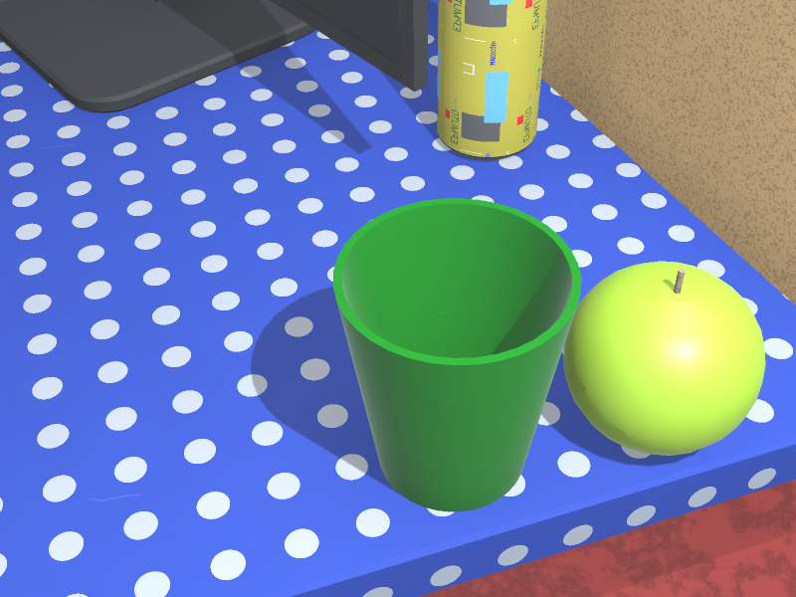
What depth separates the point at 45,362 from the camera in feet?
1.458

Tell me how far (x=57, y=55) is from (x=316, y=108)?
161 mm

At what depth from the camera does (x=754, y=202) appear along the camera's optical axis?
0.465 m

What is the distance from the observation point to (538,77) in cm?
52.3

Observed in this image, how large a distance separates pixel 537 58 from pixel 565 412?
0.618ft

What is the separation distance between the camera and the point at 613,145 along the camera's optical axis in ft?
1.812

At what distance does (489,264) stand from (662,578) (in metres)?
1.154

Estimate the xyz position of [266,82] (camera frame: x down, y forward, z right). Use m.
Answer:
(-0.126, 0.604, -0.076)

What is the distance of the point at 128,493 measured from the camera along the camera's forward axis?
15.52 inches

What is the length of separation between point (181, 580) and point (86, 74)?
338 mm

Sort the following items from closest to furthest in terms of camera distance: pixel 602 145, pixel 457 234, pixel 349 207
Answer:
1. pixel 457 234
2. pixel 349 207
3. pixel 602 145

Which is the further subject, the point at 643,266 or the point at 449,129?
the point at 449,129

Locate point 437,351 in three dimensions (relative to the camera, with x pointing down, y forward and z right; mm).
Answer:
(21, 408, 15)

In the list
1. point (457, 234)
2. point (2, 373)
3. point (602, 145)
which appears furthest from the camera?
point (602, 145)

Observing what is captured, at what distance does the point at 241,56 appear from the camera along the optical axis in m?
0.615

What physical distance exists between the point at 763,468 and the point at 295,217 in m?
0.245

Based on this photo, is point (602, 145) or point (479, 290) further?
point (602, 145)

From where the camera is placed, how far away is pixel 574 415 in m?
0.418

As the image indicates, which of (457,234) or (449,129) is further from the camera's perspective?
(449,129)

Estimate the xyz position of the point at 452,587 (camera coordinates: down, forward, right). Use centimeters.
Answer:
(39.2, 141.2, 7.4)

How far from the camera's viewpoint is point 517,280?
1.238 ft

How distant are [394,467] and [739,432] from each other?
0.459 ft

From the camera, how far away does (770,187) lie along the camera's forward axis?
0.452 metres
